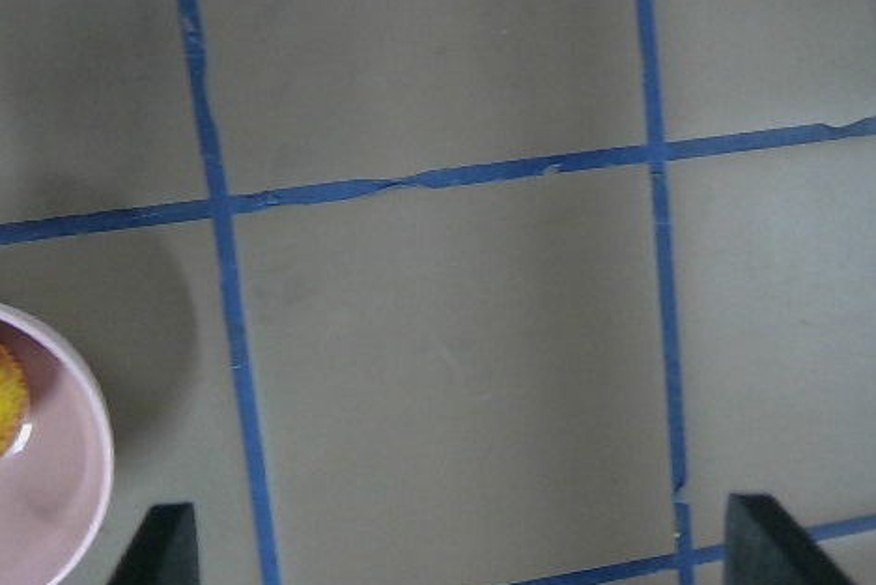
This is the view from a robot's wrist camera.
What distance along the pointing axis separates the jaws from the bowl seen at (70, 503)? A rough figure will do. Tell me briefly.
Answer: I'd say 25 centimetres.
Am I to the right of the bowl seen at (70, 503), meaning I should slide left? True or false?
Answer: true
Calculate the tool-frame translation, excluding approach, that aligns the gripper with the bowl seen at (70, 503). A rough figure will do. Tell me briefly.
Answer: Shift 17 centimetres to the left and 11 centimetres down.
